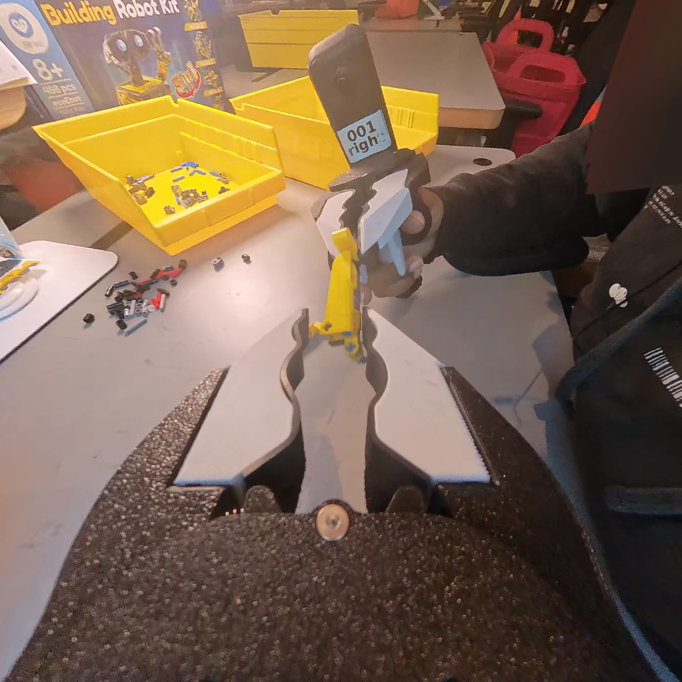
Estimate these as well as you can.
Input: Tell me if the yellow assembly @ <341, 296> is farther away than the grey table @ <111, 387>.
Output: No
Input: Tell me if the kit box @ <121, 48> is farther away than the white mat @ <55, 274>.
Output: Yes
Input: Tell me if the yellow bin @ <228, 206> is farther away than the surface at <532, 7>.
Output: No
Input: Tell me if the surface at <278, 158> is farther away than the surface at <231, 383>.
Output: Yes
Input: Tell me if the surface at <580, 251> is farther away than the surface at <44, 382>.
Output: Yes
